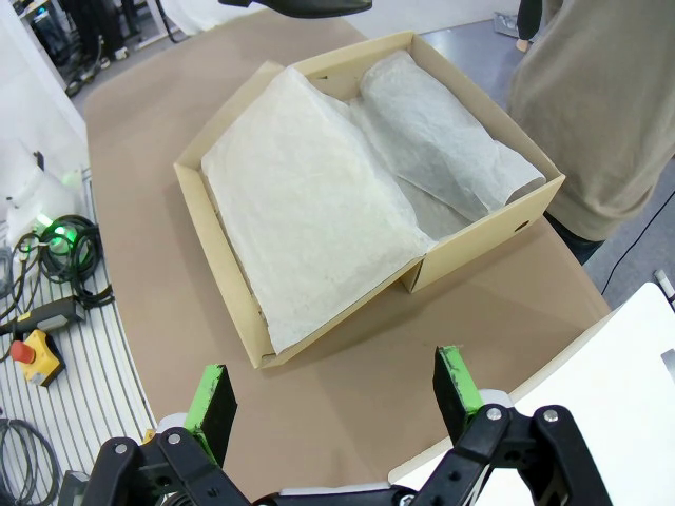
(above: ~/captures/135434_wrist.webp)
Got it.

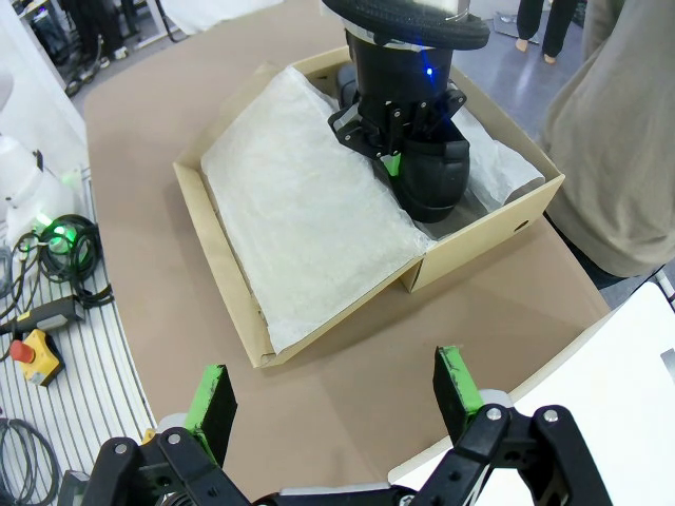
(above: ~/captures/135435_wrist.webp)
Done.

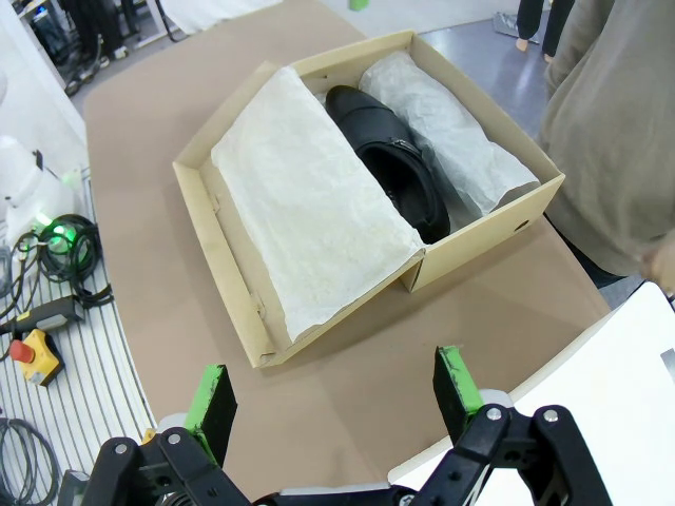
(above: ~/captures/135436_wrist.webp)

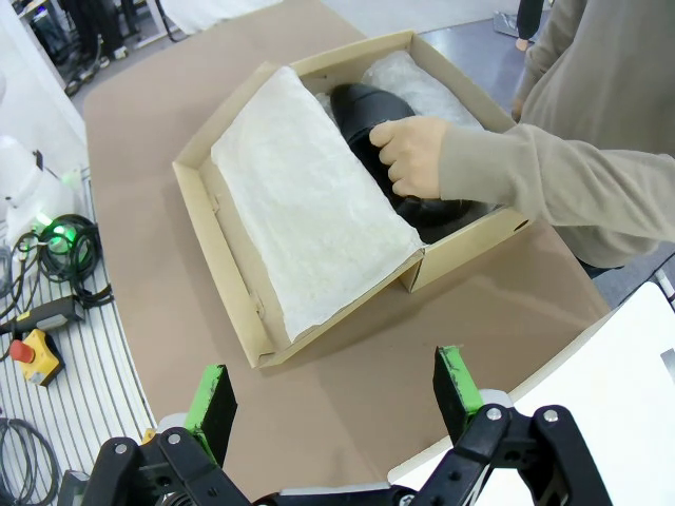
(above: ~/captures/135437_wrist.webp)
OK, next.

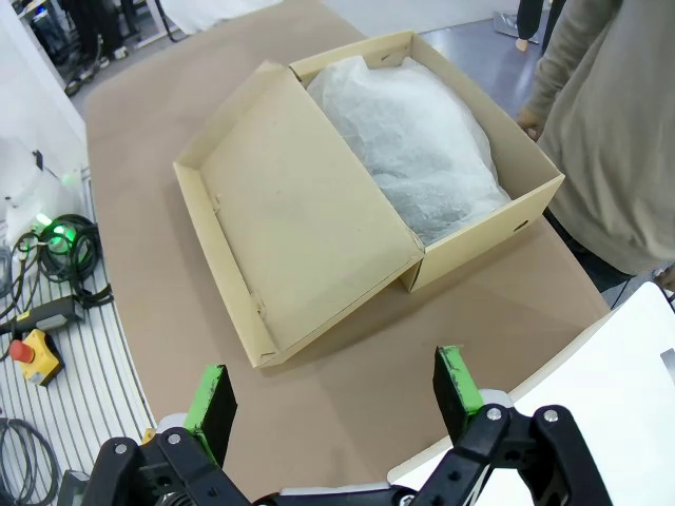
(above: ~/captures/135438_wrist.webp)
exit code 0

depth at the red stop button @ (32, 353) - 51.7 cm
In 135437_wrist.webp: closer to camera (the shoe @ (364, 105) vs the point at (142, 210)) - the shoe @ (364, 105)
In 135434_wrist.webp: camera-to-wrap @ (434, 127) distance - 45.7 cm
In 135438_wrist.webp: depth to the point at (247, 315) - 44.4 cm
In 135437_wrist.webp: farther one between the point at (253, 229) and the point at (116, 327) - the point at (116, 327)
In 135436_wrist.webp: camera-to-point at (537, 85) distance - 191.6 cm
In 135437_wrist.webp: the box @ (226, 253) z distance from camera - 48.8 cm
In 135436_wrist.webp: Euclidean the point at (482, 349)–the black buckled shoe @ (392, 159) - 25.1 cm
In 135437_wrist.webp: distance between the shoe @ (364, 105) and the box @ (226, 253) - 26.0 cm
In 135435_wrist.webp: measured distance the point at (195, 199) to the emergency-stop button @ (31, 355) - 43.9 cm
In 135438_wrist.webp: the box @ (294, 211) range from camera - 44.2 cm
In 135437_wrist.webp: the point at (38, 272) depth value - 60.1 cm
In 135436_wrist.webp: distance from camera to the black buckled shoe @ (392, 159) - 44.1 cm
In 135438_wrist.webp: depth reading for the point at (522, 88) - 190.4 cm
